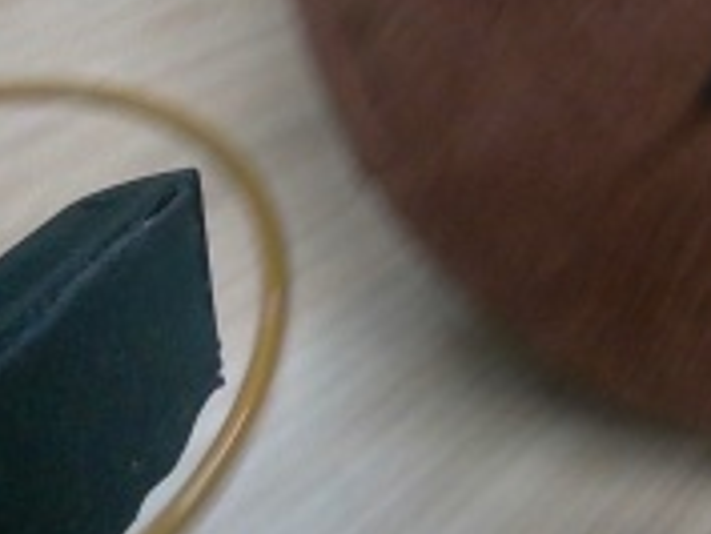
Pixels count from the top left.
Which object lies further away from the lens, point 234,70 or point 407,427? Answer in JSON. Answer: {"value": "point 234,70"}
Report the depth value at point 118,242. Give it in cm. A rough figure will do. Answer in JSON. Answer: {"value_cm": 8}
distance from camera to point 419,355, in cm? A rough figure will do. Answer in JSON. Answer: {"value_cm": 21}
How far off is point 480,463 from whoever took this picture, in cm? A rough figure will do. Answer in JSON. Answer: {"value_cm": 19}
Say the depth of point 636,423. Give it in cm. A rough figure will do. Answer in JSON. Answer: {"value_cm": 19}
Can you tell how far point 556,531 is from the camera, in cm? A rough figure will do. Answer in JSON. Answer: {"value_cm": 18}
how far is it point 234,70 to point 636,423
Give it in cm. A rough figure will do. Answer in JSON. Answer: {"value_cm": 16}
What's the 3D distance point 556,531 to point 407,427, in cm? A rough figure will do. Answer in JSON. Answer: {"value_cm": 4}
